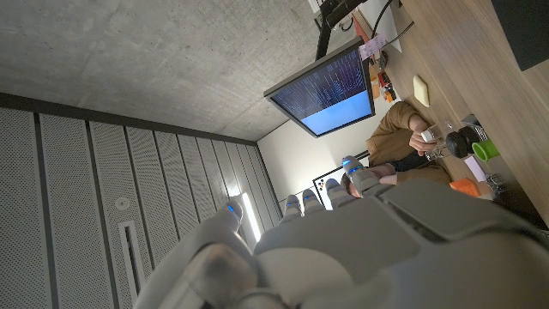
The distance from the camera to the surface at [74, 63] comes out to 37.3 inches.
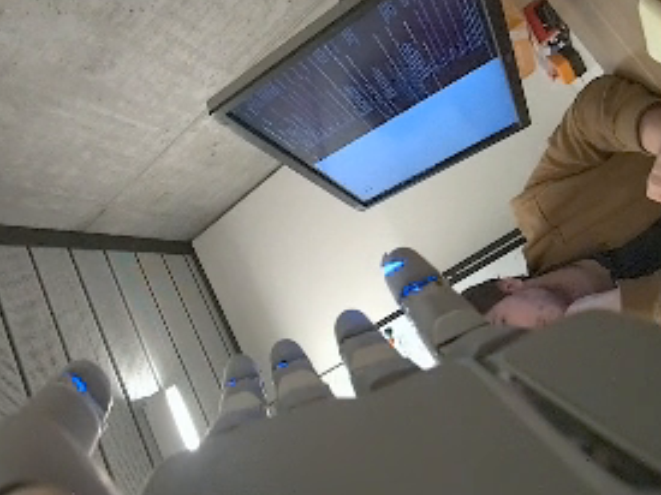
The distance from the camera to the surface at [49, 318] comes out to 63.6 inches.
